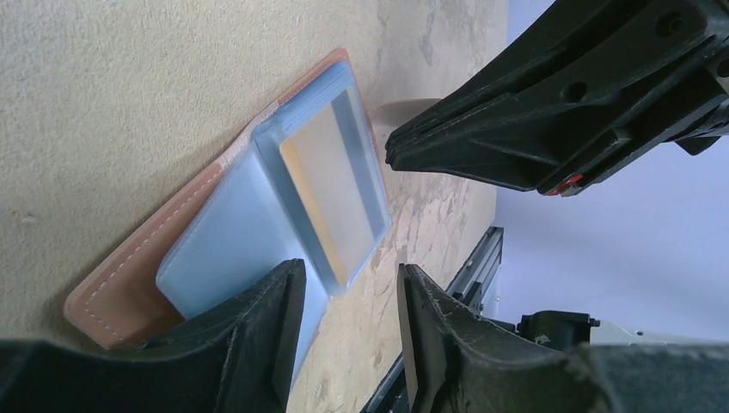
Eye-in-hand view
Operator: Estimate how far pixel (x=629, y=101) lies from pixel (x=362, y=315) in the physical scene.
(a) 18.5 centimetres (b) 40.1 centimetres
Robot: a
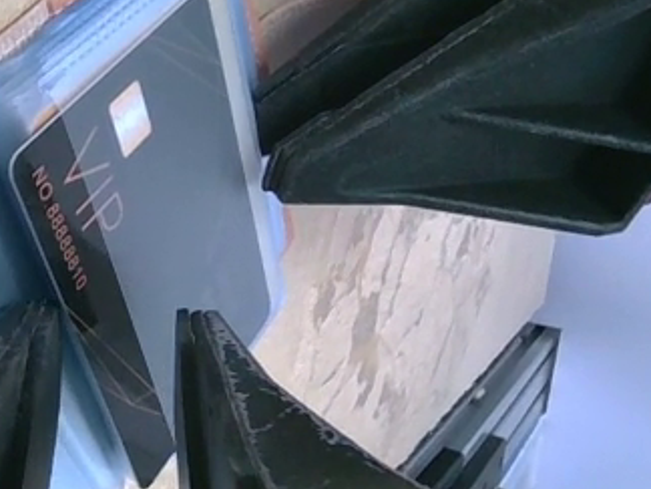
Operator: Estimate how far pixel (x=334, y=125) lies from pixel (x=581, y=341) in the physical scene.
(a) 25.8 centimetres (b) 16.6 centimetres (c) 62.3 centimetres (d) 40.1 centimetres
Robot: c
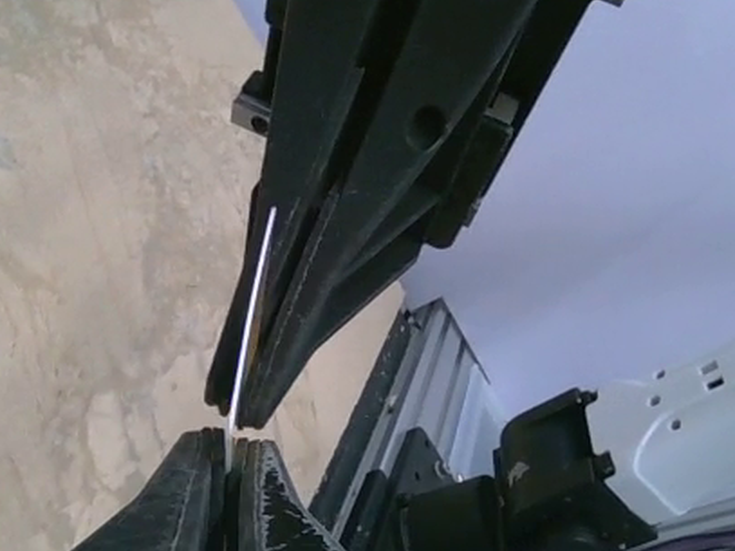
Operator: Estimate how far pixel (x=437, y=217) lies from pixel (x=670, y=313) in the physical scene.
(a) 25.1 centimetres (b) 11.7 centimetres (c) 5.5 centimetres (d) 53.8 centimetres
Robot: d
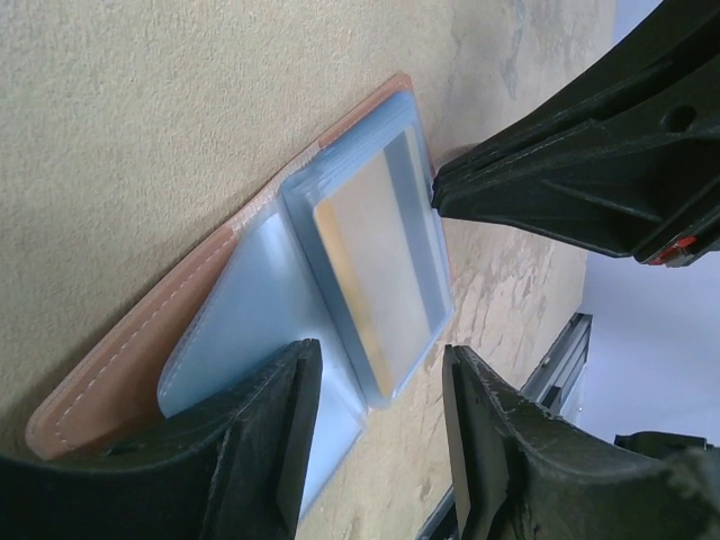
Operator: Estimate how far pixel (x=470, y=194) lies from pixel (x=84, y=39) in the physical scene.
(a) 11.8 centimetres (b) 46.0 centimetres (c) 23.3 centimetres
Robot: a
